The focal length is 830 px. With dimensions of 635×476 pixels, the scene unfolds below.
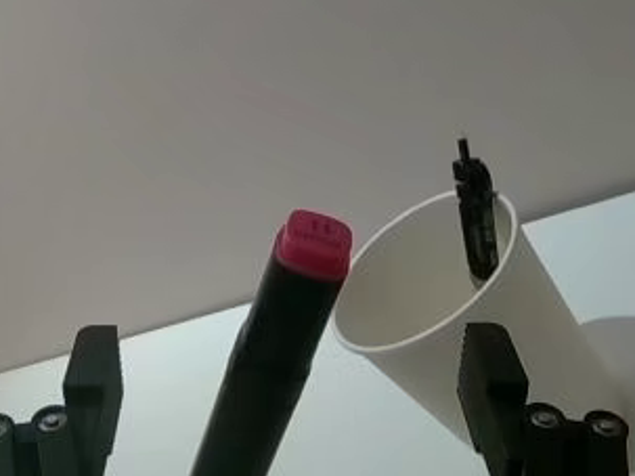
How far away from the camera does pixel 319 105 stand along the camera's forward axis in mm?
513

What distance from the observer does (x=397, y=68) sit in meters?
0.475

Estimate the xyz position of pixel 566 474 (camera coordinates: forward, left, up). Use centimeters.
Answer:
(14.9, -4.2, -4.0)

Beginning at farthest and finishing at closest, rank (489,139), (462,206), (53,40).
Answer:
1. (53,40)
2. (489,139)
3. (462,206)

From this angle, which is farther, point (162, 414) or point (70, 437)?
point (162, 414)

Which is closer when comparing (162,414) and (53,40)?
(53,40)

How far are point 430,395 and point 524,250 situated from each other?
67mm

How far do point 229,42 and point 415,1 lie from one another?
12.3 cm

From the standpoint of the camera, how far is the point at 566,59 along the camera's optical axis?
438 millimetres

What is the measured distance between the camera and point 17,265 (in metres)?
0.770

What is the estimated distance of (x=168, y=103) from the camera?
21.82 inches

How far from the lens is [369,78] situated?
0.487 m

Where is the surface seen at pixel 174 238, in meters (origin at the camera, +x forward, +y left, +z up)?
(0.661, 0.116, 0.001)

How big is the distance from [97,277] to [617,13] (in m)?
0.499

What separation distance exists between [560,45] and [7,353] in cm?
71.5

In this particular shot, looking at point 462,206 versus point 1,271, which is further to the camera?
point 1,271

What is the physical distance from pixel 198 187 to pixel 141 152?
0.049m

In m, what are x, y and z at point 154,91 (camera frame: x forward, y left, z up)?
(0.549, 0.112, 0.100)

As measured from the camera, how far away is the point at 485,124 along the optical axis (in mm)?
485

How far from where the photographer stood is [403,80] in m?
0.480

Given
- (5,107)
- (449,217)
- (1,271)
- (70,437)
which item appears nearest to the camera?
(70,437)

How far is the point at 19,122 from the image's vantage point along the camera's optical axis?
61.8 cm

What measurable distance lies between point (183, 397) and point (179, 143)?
199mm
